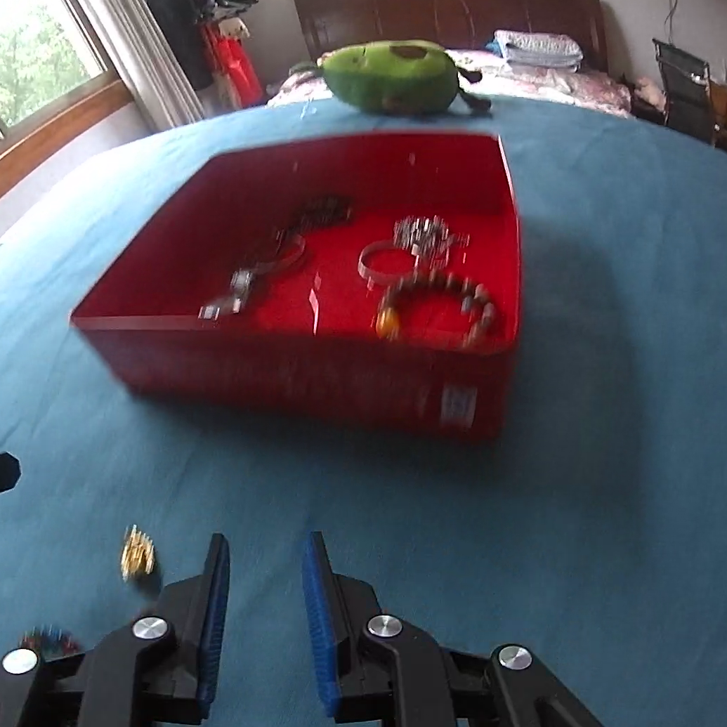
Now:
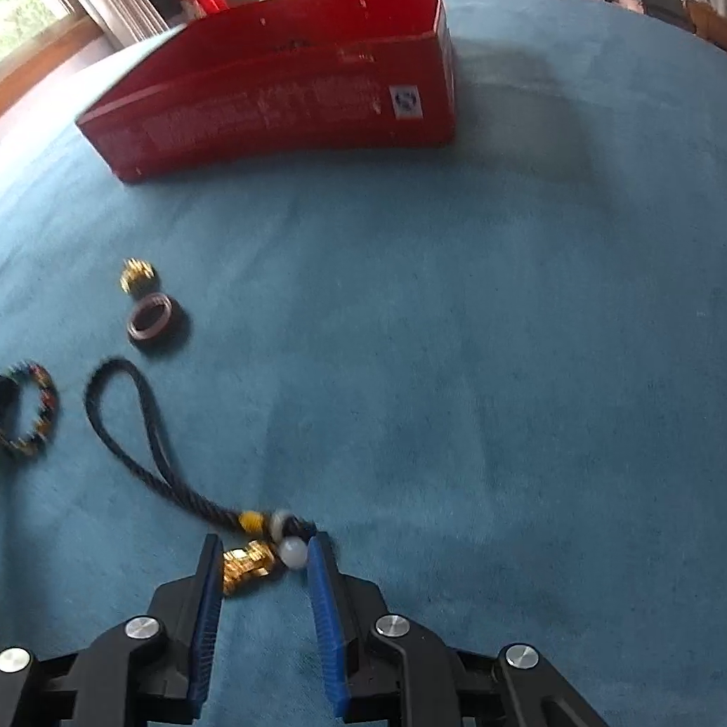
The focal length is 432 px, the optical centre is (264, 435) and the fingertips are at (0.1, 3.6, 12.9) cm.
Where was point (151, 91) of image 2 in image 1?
[157, 324]
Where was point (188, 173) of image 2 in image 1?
[196, 409]
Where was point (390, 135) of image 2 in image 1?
[428, 431]
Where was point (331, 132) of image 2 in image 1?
[360, 415]
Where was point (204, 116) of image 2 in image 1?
[217, 365]
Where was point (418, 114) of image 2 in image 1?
[468, 421]
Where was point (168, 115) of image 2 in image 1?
[177, 353]
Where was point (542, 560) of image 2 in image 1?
out of view
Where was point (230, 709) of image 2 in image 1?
out of view
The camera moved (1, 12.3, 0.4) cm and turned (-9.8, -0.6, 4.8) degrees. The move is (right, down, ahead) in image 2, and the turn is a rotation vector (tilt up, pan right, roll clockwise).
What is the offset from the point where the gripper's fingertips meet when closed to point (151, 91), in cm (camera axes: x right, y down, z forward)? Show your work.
In image 1: (157, 324)
Lens distortion: too large to triangulate
Estimated depth ≈ 19.4 cm
Right of the camera ≈ -6.9 cm
Down from the camera ≈ -20.9 cm
Offset = (right, down, depth) - fingertips = (-6.9, -20.9, 19.4) - (0.1, 3.6, 12.9) = (-7.0, -24.5, 6.5) cm
Would the fingertips close on that exact spot? no
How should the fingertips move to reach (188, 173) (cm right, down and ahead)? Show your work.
In image 1: (196, 409)
Lens distortion: too large to triangulate
Estimated depth ≈ 25.2 cm
Right of the camera ≈ -5.2 cm
Down from the camera ≈ -17.8 cm
Offset = (right, down, depth) - fingertips = (-5.2, -17.8, 25.2) - (0.1, 3.6, 12.9) = (-5.3, -21.4, 12.3) cm
Would the fingertips close on that exact spot? no
